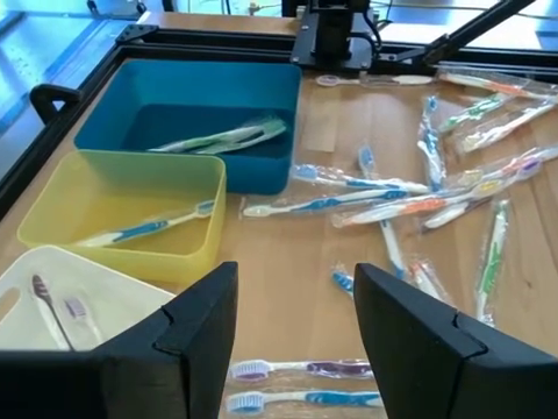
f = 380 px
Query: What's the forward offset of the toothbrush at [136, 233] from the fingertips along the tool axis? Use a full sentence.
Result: Along where the gripper points, the separation between its tips and the toothbrush at [136, 233] is 0.281 m.
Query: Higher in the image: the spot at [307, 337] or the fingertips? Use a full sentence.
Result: In the image, the fingertips appear higher than the spot at [307, 337].
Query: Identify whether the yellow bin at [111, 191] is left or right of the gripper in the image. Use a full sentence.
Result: Horizontally, the yellow bin is offset from the gripper to the left.
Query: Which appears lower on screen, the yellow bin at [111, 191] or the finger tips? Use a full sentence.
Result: The finger tips are lower in the photo.
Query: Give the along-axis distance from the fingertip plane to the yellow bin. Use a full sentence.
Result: The axial distance from the jaws to the yellow bin is 0.343 m.
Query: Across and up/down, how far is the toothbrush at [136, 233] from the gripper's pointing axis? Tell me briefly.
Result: The gripper should go 0.146 m left and 0.105 m down.
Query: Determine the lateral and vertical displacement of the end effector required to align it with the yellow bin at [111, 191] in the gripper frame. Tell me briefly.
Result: The gripper should go 0.194 m left and 0.076 m down.
